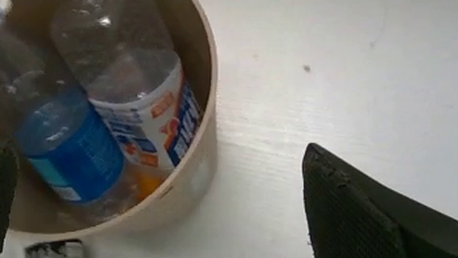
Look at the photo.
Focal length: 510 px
| the bottle located at x=110, y=37 range from camera (metres) | 0.350 |
| the bottle located at x=110, y=37 horizontal side vs hand | left |
